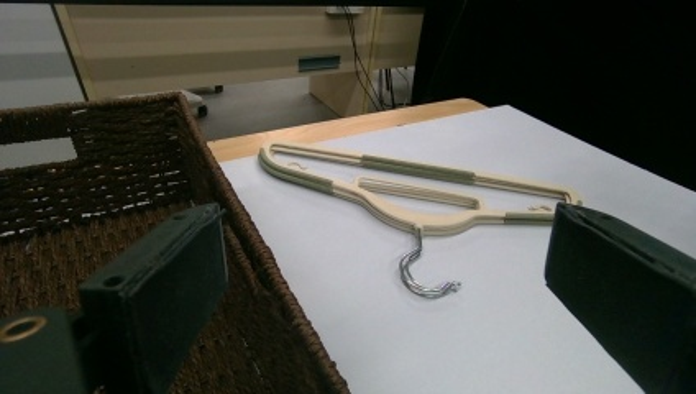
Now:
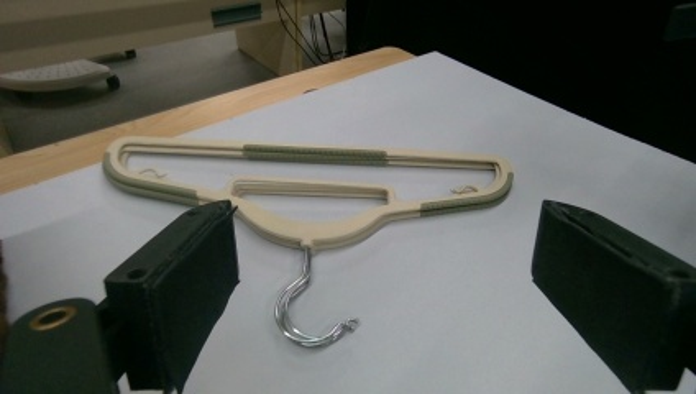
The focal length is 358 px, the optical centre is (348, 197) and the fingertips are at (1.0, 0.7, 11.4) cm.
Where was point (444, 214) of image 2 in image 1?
[523, 224]
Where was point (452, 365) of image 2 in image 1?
[535, 324]
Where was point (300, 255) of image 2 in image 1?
[411, 236]
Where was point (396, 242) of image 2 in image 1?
[485, 238]
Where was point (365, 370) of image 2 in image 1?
[468, 317]
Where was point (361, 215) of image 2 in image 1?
[459, 214]
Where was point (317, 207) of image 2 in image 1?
[422, 206]
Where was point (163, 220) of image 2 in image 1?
[307, 200]
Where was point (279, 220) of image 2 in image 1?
[397, 209]
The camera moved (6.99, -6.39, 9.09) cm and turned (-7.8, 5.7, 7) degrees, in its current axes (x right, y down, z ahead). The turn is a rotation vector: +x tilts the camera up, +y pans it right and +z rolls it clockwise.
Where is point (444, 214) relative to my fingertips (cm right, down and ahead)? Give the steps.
Match in image 1: (523, 224)
Lens distortion: small
Without the rotation = (523, 224) rotated by (7.8, -5.7, -7) degrees = (480, 157)
Shift in y = 157 − 214 = -57 px
Pixels from centre = 157 − 197 = -40 px
Depth = (focal length × move down − pixels from centre × move ahead) / shift = (358 × (-6.39) − (-40) × 9.09) / (-57) = (-2287.62 − (-363.6)) / (-57) = -1924.02 / (-57) = 33.8 cm
Right of the camera = (x − centre x) × depth / focal length = (444 − 348) × 33.8 / 358 = 9.1 cm
Down from the camera = (y − centre y) × depth / focal length = (214 − 197) × 33.8 / 358 = 1.6 cm
From the fingertips = (right, down, depth) − fingertips = (9.1, 1.6, 33.8) − (1.0, 0.7, 11.4) = (8.1, 0.9, 22.4) cm
Would the fingertips close on that exact spot? no
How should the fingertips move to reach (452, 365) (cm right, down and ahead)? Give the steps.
Match in image 1: (535, 324)
Lens distortion: small
Without the rotation = (535, 324) rotated by (7.8, -5.7, -7) degrees = (497, 248)
Shift in y = 248 − 365 = -117 px
Pixels from centre = 248 − 197 = 51 px
Depth = (focal length × move down − pixels from centre × move ahead) / shift = (358 × (-6.39) − 51 × 9.09) / (-117) = (-2287.62 − 463.59) / (-117) = -2751.21 / (-117) = 23.5 cm
Right of the camera = (x − centre x) × depth / focal length = (452 − 348) × 23.5 / 358 = 6.8 cm
Down from the camera = (y − centre y) × depth / focal length = (365 − 197) × 23.5 / 358 = 11.0 cm
From the fingertips = (right, down, depth) − fingertips = (6.8, 11.0, 23.5) − (1.0, 0.7, 11.4) = (5.8, 10.3, 12.1) cm
Would the fingertips close on that exact spot? no
